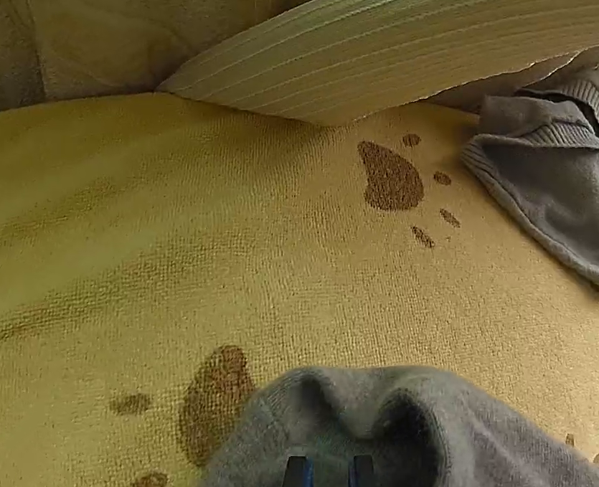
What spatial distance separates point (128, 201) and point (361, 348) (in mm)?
105

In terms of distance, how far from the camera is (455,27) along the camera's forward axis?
118mm

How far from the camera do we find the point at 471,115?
0.27m

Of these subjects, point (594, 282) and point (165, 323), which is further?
point (594, 282)

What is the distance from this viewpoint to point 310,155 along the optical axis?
0.20 meters

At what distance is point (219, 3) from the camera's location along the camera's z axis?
165 millimetres

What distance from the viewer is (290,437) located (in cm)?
12.4

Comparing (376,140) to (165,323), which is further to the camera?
(376,140)

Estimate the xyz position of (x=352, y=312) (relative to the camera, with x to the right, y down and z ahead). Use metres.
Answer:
(0.020, 0.026, 0.165)

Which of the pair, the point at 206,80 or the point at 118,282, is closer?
the point at 118,282

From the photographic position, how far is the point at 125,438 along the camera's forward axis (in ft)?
0.38

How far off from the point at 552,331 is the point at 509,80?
15.0 centimetres

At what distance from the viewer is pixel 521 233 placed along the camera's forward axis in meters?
0.23

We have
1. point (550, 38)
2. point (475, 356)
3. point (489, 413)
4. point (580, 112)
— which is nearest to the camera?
point (550, 38)

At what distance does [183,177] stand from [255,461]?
0.11m

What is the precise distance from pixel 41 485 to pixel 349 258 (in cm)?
14.0

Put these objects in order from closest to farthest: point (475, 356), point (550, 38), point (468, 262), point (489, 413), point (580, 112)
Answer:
point (550, 38), point (489, 413), point (475, 356), point (468, 262), point (580, 112)

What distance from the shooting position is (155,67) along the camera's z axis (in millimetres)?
187

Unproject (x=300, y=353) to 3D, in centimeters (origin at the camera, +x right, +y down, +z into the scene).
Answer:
(0.0, 3.8, 15.0)

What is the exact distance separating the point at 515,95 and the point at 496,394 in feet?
0.61

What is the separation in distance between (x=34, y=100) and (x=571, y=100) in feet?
1.00

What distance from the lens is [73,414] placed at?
0.384ft

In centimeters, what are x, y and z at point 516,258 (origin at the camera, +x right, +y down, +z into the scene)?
(11.3, 0.4, 21.3)
